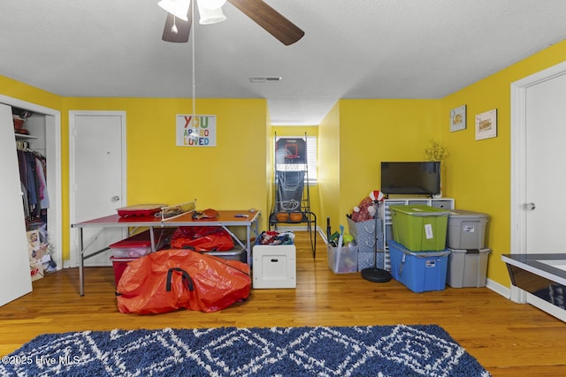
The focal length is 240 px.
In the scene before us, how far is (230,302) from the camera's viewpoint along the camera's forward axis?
7.30 ft

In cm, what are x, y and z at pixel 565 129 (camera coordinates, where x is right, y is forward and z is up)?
(240, 201, 50)

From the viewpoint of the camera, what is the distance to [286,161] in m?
4.93

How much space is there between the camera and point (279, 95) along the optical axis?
3.24m

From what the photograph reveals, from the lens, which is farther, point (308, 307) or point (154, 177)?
point (154, 177)

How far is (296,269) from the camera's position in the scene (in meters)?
3.17

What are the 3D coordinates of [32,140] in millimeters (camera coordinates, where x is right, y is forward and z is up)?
(-3373, 3189, 643)

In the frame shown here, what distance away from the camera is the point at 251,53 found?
2166mm

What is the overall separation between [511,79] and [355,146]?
1.70 meters

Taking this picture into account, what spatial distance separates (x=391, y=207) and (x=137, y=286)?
2.84 metres

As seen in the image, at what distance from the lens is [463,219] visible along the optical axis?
257 cm

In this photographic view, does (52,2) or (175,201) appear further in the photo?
(175,201)

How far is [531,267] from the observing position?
103cm

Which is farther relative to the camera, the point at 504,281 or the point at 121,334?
the point at 504,281

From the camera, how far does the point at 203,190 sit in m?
3.40

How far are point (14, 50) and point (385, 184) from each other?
408 cm

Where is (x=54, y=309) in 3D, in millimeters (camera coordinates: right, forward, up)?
(-2164, 2244, -1147)

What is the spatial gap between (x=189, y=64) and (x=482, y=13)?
7.99 feet

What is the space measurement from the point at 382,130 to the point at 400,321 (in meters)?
2.47

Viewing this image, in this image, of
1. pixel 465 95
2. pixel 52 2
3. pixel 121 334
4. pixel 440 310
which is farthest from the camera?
pixel 465 95

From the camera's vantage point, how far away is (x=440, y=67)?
2.44 meters

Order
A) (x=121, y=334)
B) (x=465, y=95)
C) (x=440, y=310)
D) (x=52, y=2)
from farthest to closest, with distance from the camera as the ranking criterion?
1. (x=465, y=95)
2. (x=440, y=310)
3. (x=121, y=334)
4. (x=52, y=2)

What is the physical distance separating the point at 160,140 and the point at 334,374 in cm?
333
